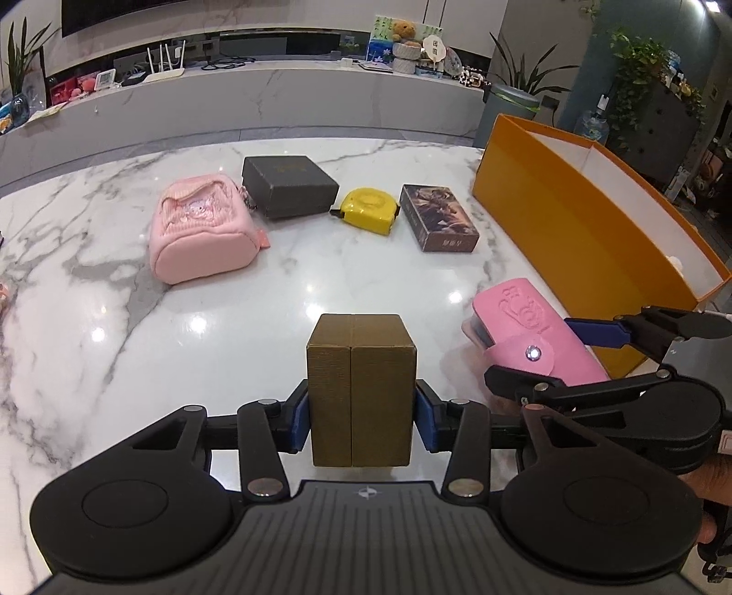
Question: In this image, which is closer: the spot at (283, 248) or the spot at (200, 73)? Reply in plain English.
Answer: The nearer one is the spot at (283, 248).

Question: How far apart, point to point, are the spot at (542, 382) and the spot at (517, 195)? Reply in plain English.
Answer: 25.1 centimetres

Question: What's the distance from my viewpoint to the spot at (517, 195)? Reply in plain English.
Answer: About 33.2 centimetres.

